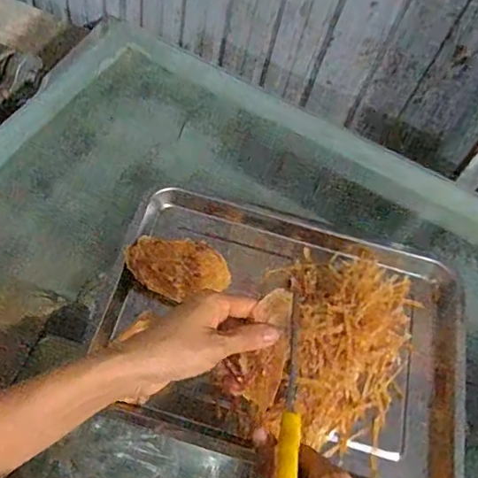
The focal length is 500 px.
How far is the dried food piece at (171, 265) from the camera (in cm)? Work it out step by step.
Edges: (124, 266), (231, 273)
True span ≈ 11.9 cm
Apparent span = √((231 - 124)² + (273 - 266)²) = 107 px
Distance from the camera = focal length · true span / apparent span = 500 · 11.9 / 107 = 55.6 cm
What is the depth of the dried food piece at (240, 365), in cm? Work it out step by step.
Edges: (268, 292), (242, 394)
True span ≈ 8.8 cm
Apparent span = √((268 - 242)² + (394 - 292)²) = 105 px
Distance from the camera = focal length · true span / apparent span = 500 · 8.8 / 105 = 41.9 cm
